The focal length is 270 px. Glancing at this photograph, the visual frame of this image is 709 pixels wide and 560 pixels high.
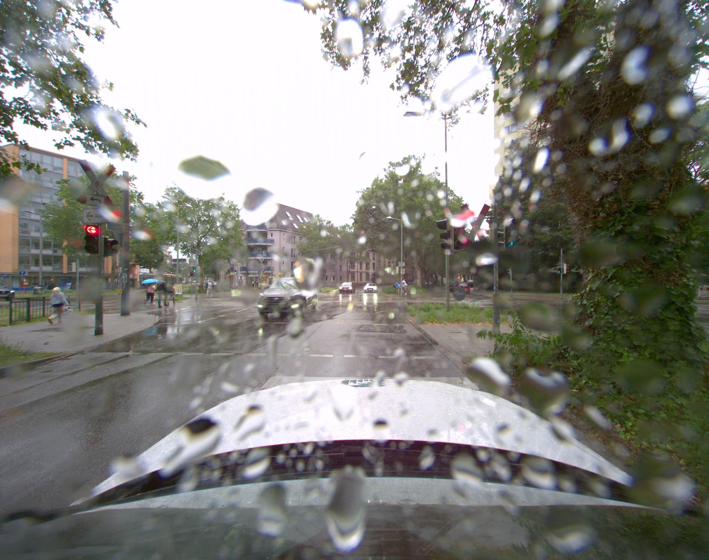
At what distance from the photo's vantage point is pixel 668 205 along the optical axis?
2584 cm

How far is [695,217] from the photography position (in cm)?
2170

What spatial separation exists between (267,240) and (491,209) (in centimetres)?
5128

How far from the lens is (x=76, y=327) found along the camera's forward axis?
30.5ft

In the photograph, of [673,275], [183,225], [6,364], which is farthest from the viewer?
[183,225]

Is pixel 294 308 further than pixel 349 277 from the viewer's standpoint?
No

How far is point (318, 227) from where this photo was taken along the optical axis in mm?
53734

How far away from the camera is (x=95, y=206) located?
25.2 ft

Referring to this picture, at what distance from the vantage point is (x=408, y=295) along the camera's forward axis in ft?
90.1

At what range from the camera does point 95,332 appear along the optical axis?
7.81 m

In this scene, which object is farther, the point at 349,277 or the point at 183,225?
the point at 349,277

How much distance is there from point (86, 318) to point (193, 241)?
93.4ft

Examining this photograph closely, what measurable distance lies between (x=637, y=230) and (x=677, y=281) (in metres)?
5.53

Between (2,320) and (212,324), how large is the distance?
975 centimetres

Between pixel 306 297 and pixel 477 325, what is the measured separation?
683 centimetres

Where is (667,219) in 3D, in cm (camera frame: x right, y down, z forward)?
(2657, -503, 2292)

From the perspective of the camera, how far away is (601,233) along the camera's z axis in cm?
2677

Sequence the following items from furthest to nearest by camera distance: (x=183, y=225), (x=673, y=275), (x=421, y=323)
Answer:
(x=183, y=225)
(x=673, y=275)
(x=421, y=323)

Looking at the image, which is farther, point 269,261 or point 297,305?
point 269,261

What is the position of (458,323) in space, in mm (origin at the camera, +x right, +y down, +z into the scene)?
(3372, 1524, 9008)

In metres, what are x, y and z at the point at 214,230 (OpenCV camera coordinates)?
(-18.97, -6.24, 34.81)

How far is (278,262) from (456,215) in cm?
5009

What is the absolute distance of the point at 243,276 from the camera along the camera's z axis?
53.7 metres
